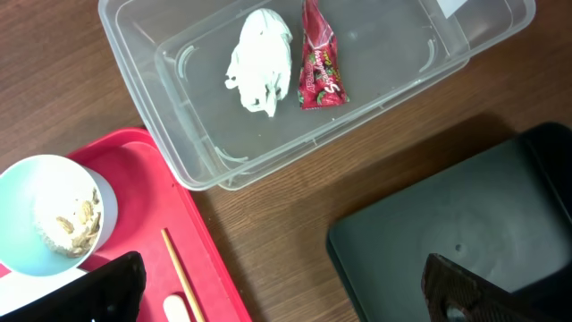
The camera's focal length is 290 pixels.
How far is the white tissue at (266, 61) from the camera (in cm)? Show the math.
Physical size ≈ 6.2 cm
Edges: (233, 52), (290, 69)
Size in pixels = √((290 - 233)² + (69 - 52)²) = 59 px
Distance from the camera = focal length · physical size / size in pixels = 290 · 6.2 / 59 = 30.5 cm
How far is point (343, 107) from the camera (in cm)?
32.5
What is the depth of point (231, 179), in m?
0.323
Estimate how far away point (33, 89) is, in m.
0.339
